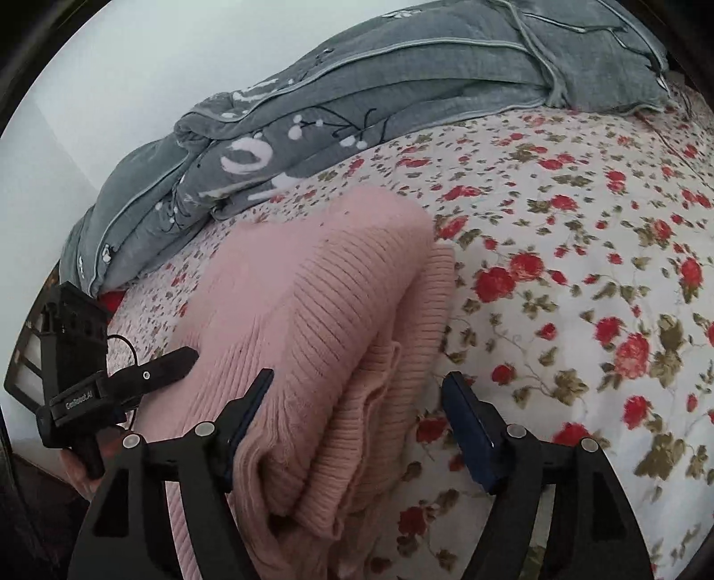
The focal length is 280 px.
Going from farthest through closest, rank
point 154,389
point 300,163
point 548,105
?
point 300,163
point 548,105
point 154,389

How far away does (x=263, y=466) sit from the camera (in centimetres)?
7.0

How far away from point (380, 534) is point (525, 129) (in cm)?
36.1

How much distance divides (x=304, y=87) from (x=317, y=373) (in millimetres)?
397

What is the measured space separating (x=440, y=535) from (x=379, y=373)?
6.7cm

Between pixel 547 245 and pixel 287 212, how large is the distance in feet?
1.017

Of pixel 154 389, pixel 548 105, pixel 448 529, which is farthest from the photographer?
pixel 548 105

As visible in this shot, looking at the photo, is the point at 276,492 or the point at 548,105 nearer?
the point at 276,492

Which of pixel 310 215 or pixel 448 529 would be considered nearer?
pixel 448 529

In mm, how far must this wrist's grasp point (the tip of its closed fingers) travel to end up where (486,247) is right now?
101

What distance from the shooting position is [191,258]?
1.510ft

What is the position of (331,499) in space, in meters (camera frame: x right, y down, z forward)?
(-0.010, 0.064, 0.073)

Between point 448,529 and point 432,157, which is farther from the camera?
point 432,157

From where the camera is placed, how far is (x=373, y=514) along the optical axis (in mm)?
86

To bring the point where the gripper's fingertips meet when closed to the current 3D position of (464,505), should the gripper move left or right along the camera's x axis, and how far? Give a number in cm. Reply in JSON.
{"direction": "right", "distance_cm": 3.5}

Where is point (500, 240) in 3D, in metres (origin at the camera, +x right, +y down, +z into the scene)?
(0.082, -0.038, 0.145)

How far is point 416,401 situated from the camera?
11.1 cm

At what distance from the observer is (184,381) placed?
14.6 centimetres

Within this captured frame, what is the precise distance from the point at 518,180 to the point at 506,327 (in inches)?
5.48

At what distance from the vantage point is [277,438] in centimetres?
7.4

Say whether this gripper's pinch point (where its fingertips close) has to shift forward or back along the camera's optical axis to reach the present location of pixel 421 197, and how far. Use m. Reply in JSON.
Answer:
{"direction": "forward", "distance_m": 0.088}

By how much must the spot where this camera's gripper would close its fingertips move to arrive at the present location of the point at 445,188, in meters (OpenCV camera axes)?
(0.069, -0.134, 0.081)

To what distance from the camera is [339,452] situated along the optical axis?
8.1 centimetres

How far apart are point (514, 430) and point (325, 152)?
0.391 meters

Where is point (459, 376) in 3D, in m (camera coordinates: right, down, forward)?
(0.038, 0.028, 0.100)

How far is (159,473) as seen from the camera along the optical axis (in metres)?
0.053

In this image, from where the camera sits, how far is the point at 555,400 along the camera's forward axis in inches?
3.14
